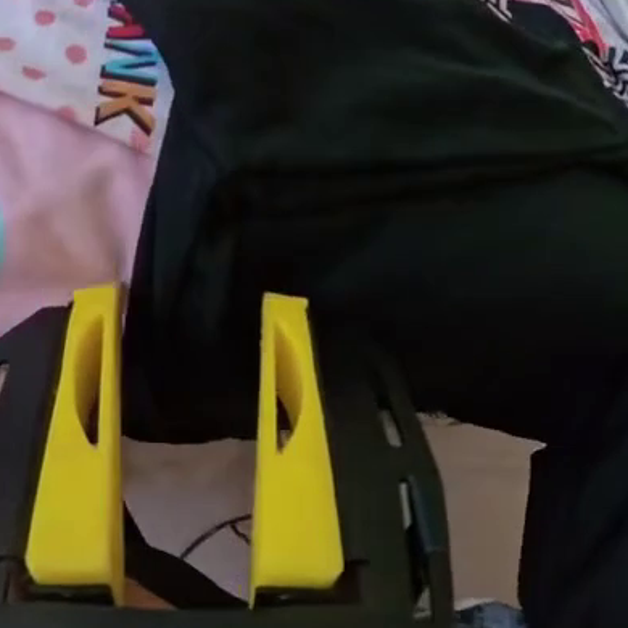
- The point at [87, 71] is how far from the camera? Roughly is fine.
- The camera is 15 centimeters from the point at [87, 71].
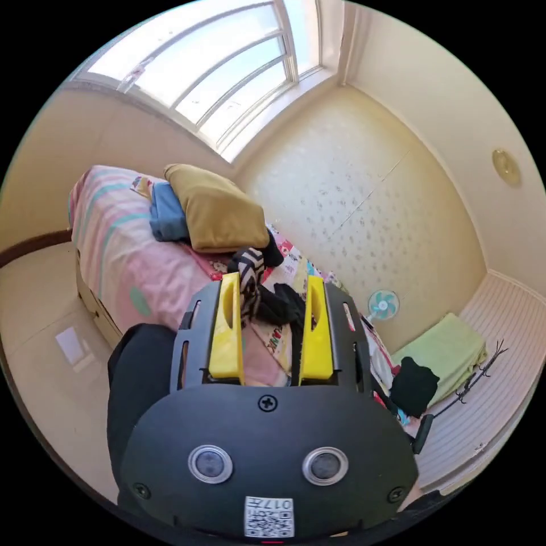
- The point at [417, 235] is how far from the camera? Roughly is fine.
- The camera is 147 centimeters from the point at [417, 235].
